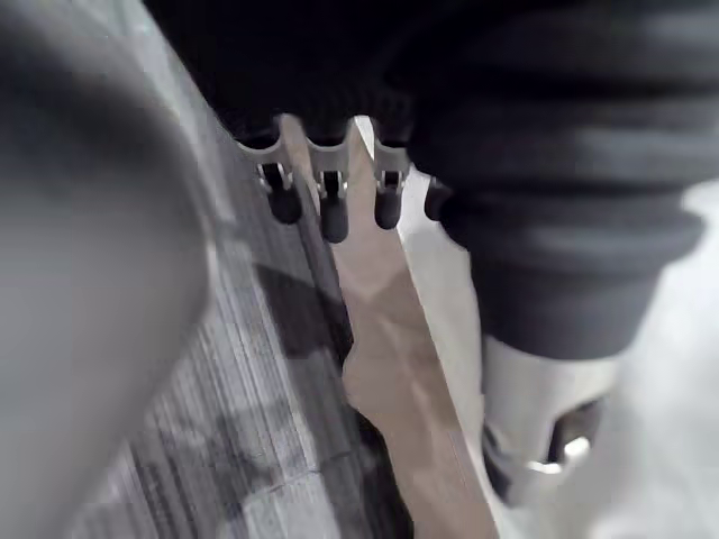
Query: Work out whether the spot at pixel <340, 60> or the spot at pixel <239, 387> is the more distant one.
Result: The spot at pixel <239, 387>.
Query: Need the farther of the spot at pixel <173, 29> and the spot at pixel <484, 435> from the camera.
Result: The spot at pixel <484, 435>.
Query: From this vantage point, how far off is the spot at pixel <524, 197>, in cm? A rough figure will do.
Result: 6 cm.
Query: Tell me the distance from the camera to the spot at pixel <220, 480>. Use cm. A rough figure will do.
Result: 52 cm.
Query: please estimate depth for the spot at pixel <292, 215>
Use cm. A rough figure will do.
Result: 17 cm.
